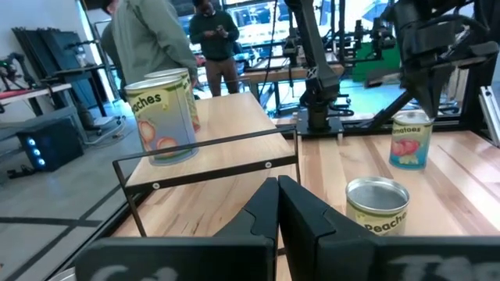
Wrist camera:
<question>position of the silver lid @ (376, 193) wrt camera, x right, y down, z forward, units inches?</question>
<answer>[5.7, 2.4, 11.7]</answer>
